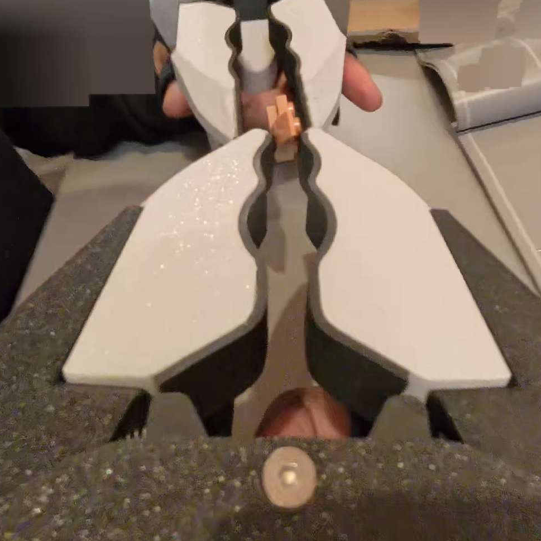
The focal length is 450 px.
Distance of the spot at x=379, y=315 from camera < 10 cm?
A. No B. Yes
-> B. Yes
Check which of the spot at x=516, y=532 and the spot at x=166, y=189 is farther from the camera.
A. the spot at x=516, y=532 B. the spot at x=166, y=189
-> B. the spot at x=166, y=189
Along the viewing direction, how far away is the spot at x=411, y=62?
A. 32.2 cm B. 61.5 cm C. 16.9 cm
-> A. 32.2 cm
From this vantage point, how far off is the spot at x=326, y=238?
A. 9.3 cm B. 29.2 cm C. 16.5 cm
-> A. 9.3 cm
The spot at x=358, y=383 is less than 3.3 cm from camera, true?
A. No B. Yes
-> A. No
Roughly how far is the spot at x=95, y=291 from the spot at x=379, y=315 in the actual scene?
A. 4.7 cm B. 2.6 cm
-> A. 4.7 cm
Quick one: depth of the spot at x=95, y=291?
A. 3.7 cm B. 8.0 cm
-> B. 8.0 cm
